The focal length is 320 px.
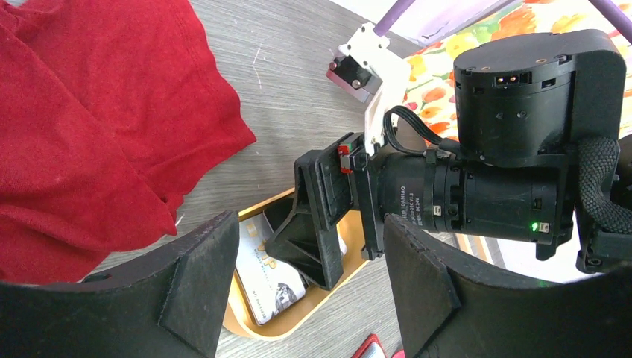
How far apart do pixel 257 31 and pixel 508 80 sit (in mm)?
312

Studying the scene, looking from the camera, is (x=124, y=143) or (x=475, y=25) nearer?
(x=124, y=143)

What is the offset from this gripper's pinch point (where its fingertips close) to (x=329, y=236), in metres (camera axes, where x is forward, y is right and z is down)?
(0.070, 0.011, 0.020)

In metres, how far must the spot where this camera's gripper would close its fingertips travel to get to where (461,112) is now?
0.100

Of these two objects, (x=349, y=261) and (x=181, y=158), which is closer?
(x=181, y=158)

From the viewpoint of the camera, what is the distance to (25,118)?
0.196 m

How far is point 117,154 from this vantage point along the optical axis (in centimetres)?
22.7

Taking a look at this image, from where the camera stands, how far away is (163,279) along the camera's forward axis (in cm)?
7.6

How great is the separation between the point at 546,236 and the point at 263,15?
0.376 meters

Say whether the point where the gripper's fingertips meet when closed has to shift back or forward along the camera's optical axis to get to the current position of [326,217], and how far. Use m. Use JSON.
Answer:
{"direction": "forward", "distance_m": 0.057}

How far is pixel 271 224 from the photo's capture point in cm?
29.6

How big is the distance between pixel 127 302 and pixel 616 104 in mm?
196

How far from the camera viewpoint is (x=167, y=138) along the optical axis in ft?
0.873

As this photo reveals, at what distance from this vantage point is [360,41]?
0.667 ft

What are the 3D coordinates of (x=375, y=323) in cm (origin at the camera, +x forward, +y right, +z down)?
(37.4, 6.9, 16.6)

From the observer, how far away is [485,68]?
154 mm

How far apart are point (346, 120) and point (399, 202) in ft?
0.835

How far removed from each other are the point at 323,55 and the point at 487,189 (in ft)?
1.110

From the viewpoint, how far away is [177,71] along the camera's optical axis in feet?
0.954

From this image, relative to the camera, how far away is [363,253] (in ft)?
0.793

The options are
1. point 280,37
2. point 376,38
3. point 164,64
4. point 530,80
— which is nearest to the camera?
point 530,80

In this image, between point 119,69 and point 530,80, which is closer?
point 530,80

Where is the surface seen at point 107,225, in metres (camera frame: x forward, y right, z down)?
(0.207, -0.135, 0.029)

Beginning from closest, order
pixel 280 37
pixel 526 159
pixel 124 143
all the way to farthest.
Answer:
pixel 526 159, pixel 124 143, pixel 280 37

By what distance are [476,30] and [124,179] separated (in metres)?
0.353

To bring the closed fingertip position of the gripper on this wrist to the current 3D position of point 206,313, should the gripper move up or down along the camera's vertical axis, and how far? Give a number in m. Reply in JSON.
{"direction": "down", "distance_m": 0.026}

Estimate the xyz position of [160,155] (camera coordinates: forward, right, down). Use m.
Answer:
(0.257, -0.124, -0.020)
